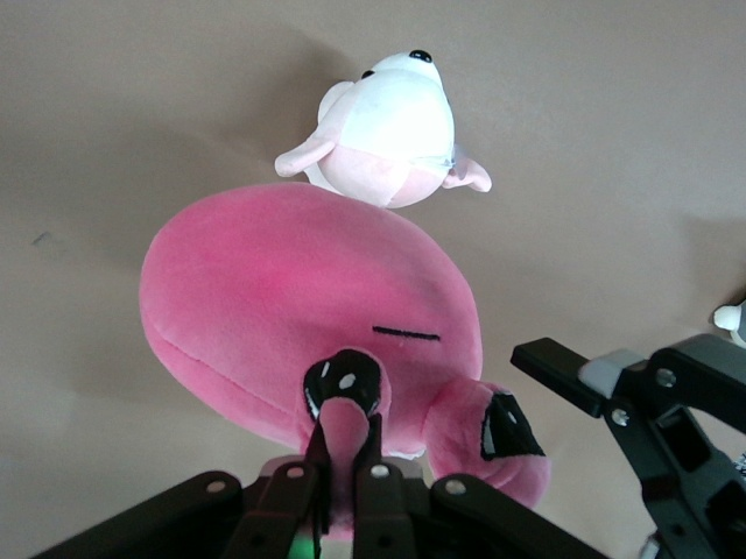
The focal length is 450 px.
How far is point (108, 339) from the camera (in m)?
0.48
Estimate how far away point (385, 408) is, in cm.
15.9
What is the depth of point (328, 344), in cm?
18.3
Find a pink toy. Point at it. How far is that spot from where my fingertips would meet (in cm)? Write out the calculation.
Where the fingertips would meet: at (348, 455), depth: about 16.4 cm
Pink toy: at (298, 305), depth: about 18.8 cm
Forward = object depth - fingertip depth = 18.8 - 16.4 = 2.4 cm
Right of the fingertips: about -2.2 cm
Down from the fingertips: about -5.3 cm
Distance = sqrt(forward^2 + right^2 + down^2) = sqrt(2.4^2 + (-2.2)^2 + (-5.3)^2) = 6.2 cm
